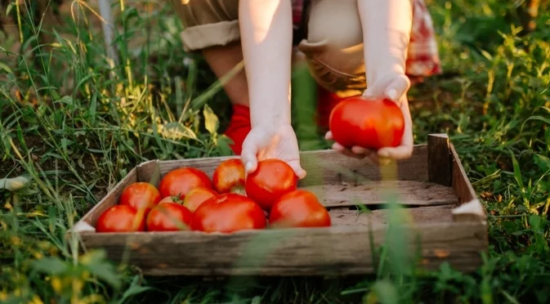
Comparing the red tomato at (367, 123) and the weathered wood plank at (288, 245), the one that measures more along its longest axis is the weathered wood plank.
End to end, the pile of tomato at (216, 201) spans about 276 millimetres.
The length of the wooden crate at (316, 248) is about 468 millimetres.
